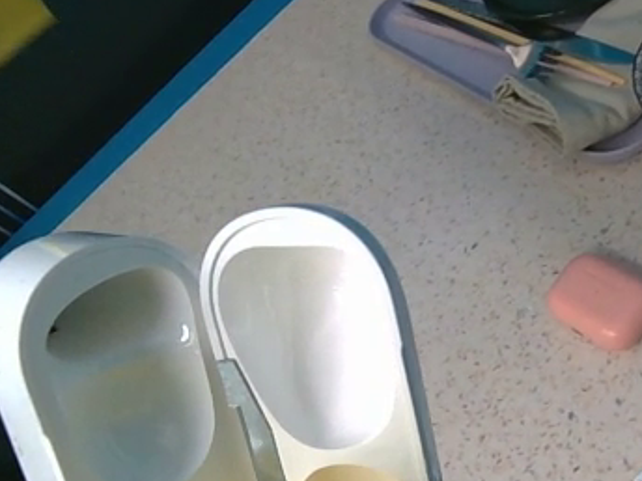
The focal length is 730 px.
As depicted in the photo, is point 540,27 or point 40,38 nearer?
point 540,27

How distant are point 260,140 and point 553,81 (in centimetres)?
27.6

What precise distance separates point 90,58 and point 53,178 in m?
0.13

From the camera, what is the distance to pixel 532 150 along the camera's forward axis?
490 millimetres

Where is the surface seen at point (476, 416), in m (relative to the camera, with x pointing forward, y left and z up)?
(0.407, -0.089, -0.101)

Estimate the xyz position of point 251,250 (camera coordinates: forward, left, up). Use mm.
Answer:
(79, 7, -1)

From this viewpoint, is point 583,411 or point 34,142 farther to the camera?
point 34,142

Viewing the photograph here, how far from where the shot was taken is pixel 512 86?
468 millimetres

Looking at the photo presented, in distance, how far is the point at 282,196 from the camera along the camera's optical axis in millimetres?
604

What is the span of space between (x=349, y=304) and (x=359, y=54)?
0.60 m

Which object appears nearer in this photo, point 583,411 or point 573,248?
point 583,411

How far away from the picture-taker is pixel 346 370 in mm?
80

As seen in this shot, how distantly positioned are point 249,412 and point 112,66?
0.76 metres

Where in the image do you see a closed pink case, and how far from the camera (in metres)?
(605, 301), 0.380 metres

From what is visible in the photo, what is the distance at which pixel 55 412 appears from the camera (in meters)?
0.08

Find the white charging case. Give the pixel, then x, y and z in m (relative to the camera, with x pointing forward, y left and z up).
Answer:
(208, 371), at (0.091, 0.013, -0.016)

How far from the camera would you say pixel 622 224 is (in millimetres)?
421

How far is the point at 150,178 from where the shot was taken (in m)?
0.72

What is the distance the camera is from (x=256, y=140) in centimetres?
66.6
